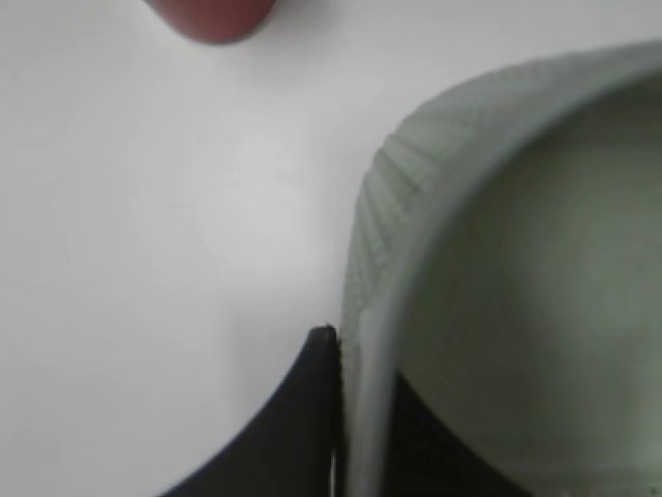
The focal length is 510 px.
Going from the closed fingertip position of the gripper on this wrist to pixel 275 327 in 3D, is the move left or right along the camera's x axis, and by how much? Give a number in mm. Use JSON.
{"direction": "left", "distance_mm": 26}

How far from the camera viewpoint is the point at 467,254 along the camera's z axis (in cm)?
17.1

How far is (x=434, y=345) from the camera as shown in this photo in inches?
6.59

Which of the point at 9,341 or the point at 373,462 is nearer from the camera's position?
the point at 373,462

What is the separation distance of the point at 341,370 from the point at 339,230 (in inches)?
4.29

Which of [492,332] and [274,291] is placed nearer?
[492,332]

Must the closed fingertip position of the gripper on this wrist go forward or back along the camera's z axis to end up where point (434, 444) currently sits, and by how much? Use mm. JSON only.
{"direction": "back", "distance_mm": 47}

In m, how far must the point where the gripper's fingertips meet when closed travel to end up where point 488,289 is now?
0.074

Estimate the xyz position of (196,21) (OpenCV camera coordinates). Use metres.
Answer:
(-0.052, -0.080, 0.193)

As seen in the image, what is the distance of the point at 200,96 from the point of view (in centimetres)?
21.1

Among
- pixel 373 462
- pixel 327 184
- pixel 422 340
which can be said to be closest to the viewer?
pixel 373 462

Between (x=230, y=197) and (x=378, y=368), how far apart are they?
0.131m

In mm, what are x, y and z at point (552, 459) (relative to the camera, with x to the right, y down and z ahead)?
(79, 82, 186)

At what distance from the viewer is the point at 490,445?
0.178m

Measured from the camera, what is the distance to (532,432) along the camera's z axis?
7.18 inches

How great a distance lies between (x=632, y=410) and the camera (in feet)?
0.627

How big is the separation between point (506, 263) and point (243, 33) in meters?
0.136

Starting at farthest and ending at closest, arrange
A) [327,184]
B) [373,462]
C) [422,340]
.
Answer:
[327,184], [422,340], [373,462]

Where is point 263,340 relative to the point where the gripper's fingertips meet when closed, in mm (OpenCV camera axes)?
(-32, 12, 91)

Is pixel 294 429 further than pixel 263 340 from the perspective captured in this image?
No

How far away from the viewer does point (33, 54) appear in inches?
8.38

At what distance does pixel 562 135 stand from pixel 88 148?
0.184 meters

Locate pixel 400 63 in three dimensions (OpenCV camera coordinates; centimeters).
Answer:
(2.7, -6.9, 20.7)

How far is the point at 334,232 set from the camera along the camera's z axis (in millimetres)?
209

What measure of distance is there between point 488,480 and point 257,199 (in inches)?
6.37

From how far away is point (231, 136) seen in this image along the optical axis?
0.690 ft

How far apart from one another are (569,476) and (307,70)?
0.185 metres
